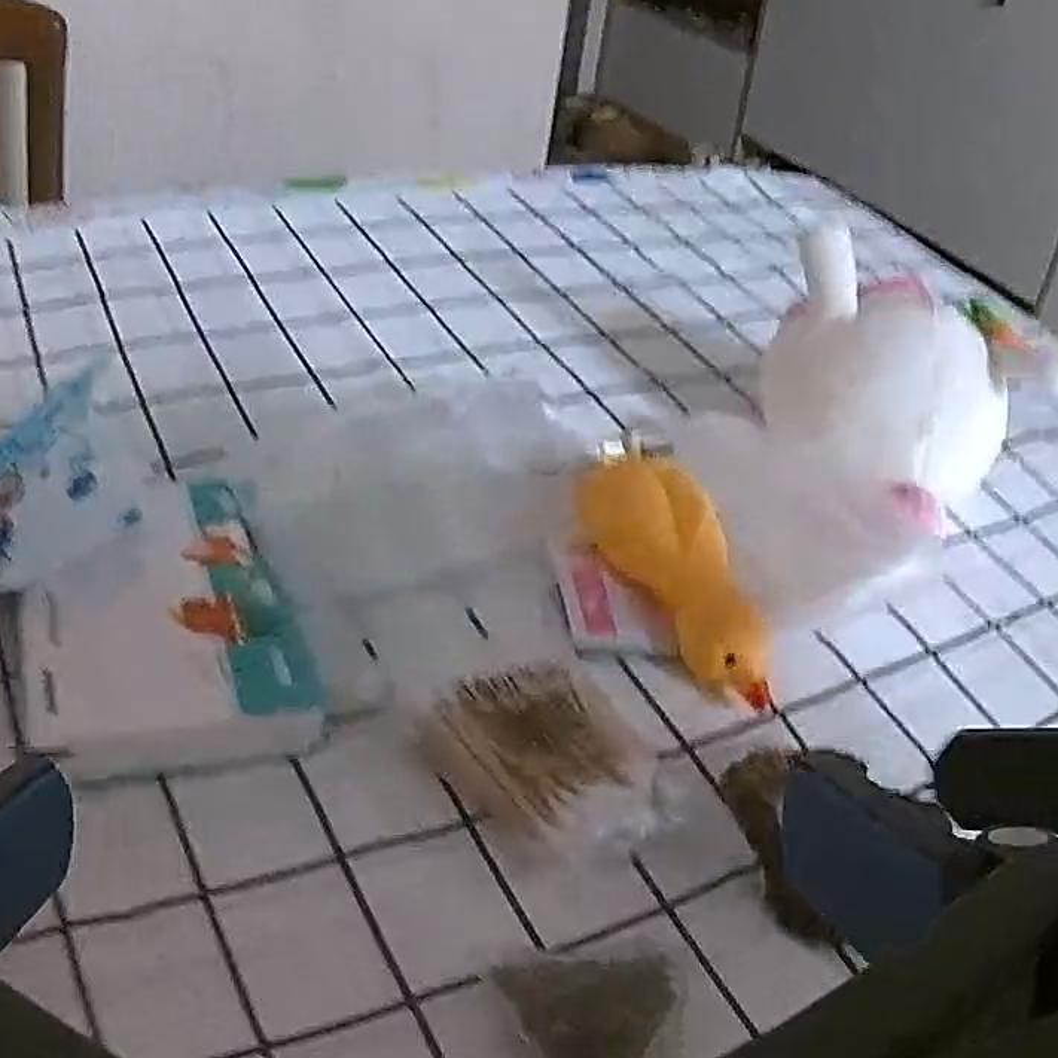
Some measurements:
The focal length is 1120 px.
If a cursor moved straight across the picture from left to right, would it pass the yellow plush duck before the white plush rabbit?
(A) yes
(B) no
A
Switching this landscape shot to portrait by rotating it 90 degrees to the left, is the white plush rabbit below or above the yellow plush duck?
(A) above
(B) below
A
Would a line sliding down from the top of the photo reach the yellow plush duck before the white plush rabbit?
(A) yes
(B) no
B
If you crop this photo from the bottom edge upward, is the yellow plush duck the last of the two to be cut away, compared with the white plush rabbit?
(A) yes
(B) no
B
